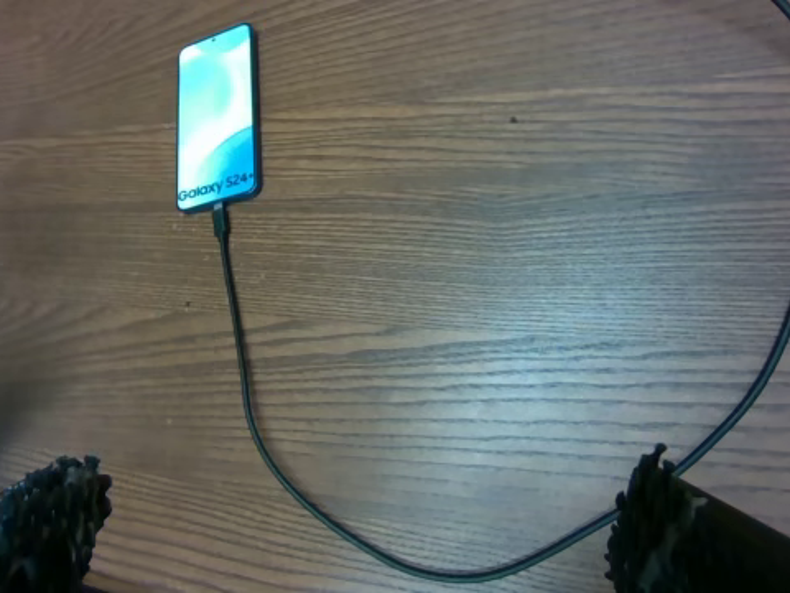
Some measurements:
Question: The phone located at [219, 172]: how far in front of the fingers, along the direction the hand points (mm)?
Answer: 348 millimetres

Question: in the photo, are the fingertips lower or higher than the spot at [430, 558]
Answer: higher

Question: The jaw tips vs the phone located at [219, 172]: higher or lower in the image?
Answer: lower

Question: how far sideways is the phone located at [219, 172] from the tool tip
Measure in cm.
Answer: left 11.9 centimetres

